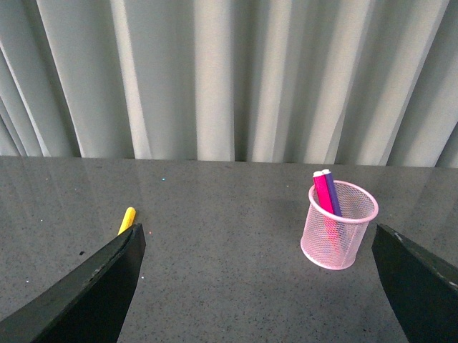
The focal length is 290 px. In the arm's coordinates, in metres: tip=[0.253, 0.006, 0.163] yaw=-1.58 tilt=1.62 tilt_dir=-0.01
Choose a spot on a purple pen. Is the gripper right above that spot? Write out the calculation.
Purple pen: at (332, 191)
Where the gripper would land: below the image
Error right in the image ~ 0.131 m
Error up in the image ~ 0.247 m
Image right, in the arm's axes = (cos(yaw), sin(yaw)) = (cos(-1.58), sin(-1.58)) = (-0.009, -1.000)
Image up, in the arm's axes = (-sin(yaw), cos(yaw)) = (1.000, -0.009)
Move = error right * image right + error up * image up = 0.131 * (-0.009, -1.000) + 0.247 * (1.000, -0.009) = (0.246, -0.133) m
New position = tip + move = (0.253, 0.006) + (0.246, -0.133) = (0.499, -0.127) m
Distance to move = sqrt(0.246**2 + (-0.133)**2) = 0.280 m
Lined up (within 0.02 m)? 0.280 >= 0.02, so no
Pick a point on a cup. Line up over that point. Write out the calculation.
Cup: at (340, 227)
Where the gripper would land: below the image
Error right in the image ~ 0.136 m
Error up in the image ~ 0.210 m
Image right, in the arm's axes = (cos(yaw), sin(yaw)) = (cos(-1.58), sin(-1.58)) = (-0.009, -1.000)
Image up, in the arm's axes = (-sin(yaw), cos(yaw)) = (1.000, -0.009)
Move = error right * image right + error up * image up = 0.136 * (-0.009, -1.000) + 0.210 * (1.000, -0.009) = (0.209, -0.138) m
New position = tip + move = (0.253, 0.006) + (0.209, -0.138) = (0.462, -0.132) m
Distance to move = sqrt(0.209**2 + (-0.138)**2) = 0.250 m
Already lined up (within 0.02 m)? 0.250 >= 0.02, so no
